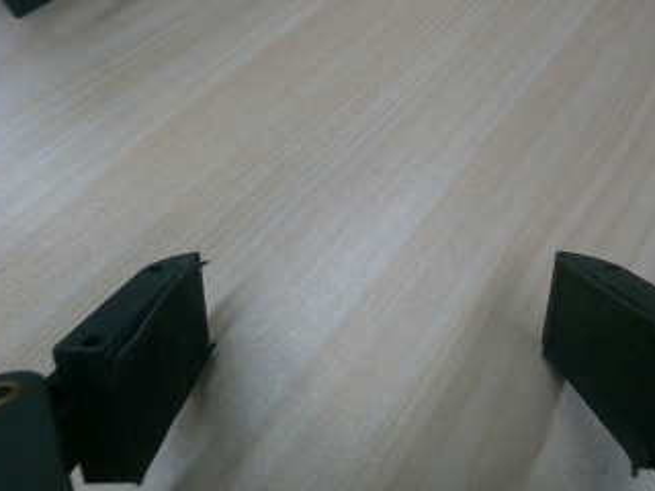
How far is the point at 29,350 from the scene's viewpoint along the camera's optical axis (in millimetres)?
105

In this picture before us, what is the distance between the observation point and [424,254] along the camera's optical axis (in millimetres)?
115

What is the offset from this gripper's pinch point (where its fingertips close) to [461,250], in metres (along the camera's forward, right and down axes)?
(0.003, 0.022, -0.006)

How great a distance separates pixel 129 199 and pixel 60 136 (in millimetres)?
36

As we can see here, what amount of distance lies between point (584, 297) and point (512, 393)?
0.03 metres

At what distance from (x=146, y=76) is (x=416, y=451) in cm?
13.9

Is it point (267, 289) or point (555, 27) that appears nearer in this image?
point (267, 289)

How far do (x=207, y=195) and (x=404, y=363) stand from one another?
2.75 inches

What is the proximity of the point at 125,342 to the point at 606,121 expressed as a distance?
14.8cm

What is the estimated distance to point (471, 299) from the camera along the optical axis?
10.9cm

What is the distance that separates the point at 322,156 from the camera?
132mm

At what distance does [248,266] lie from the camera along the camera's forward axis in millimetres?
115

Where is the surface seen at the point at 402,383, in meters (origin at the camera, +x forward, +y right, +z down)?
(0.100, 0.017, 0.031)

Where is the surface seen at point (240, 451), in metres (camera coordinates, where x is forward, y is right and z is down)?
(0.094, -0.018, 0.043)

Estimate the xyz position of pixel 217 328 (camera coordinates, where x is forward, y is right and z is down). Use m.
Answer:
(0.107, -0.026, 0.020)

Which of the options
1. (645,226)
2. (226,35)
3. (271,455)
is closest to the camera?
(271,455)

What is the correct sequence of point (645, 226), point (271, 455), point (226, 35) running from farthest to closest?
point (226, 35), point (645, 226), point (271, 455)

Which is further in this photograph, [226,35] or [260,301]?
[226,35]

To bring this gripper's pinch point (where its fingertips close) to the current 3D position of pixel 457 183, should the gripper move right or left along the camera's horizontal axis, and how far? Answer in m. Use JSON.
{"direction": "right", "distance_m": 0.024}

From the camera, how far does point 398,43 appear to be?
156mm

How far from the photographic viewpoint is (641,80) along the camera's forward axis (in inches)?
5.73

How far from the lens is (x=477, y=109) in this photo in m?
0.14

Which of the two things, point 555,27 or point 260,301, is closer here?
point 260,301

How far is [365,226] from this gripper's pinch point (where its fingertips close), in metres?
0.01

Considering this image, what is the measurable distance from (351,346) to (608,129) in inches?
4.20

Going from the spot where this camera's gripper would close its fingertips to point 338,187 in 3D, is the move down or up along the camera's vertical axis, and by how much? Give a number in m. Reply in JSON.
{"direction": "up", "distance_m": 0.024}

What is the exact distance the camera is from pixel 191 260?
82 mm
